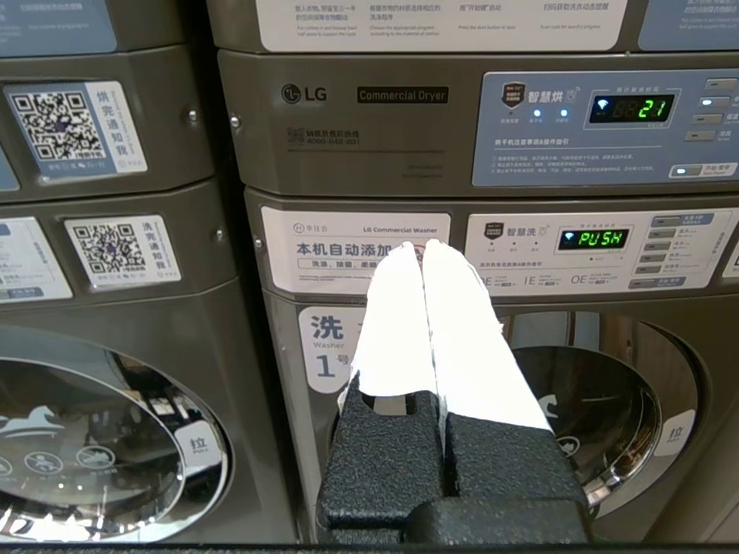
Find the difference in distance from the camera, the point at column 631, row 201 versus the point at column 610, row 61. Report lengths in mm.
80 millimeters
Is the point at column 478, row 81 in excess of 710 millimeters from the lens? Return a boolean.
False
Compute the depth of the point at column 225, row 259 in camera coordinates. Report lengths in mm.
573 millimeters
